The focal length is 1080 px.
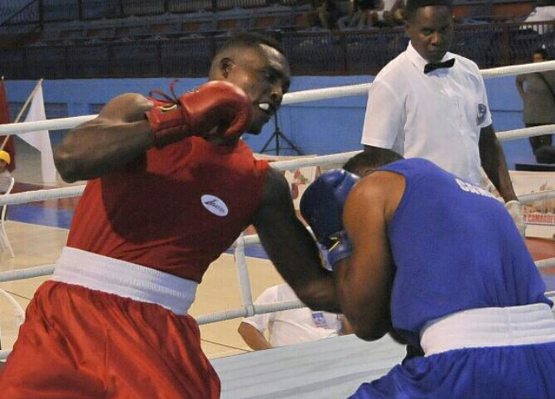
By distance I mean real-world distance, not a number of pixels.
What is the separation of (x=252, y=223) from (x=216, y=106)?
0.47 meters

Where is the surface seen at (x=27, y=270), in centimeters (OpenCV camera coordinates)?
(-85, 24, 366)

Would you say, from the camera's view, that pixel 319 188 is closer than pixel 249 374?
Yes

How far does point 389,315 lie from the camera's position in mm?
2198

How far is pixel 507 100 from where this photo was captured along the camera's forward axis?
38.6ft

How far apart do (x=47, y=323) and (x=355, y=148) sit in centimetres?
1171

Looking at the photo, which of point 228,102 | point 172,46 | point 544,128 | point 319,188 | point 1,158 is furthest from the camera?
point 172,46

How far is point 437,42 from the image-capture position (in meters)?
3.64

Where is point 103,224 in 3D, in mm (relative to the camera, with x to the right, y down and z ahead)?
(-357, 51, 2209)

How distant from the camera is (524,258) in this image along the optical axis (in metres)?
2.11

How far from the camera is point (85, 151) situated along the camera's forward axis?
2056 mm

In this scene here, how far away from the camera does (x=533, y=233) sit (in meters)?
9.28

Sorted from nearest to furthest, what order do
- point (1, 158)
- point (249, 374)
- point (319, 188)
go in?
point (319, 188) < point (249, 374) < point (1, 158)

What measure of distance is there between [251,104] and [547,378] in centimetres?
76

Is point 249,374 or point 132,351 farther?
point 249,374

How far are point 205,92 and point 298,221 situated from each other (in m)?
0.54

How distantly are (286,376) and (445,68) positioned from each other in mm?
1183

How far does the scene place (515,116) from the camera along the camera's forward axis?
11778 millimetres

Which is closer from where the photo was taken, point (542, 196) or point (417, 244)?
point (417, 244)

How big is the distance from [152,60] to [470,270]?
15734 millimetres

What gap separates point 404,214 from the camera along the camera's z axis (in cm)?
205

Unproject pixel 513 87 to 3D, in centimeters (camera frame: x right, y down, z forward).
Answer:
(254, -120, 1164)

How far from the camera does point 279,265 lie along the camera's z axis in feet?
8.07
